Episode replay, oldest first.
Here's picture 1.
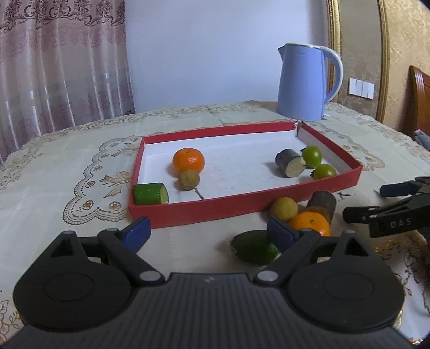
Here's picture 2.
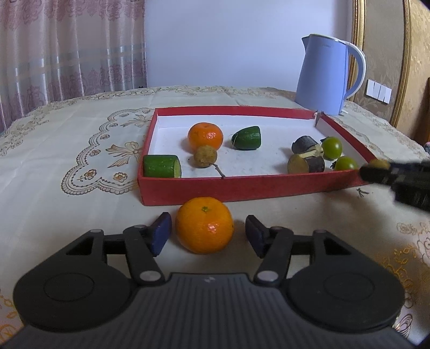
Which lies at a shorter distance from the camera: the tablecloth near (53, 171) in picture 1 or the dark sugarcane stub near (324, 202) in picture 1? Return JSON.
{"result": "dark sugarcane stub"}

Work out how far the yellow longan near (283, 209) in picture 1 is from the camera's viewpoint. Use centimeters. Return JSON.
{"result_cm": 18.9}

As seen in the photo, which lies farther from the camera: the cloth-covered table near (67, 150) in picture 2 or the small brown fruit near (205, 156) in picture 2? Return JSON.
{"result": "cloth-covered table"}

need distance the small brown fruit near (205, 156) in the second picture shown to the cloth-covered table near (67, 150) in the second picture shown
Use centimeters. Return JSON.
{"result_cm": 22.1}

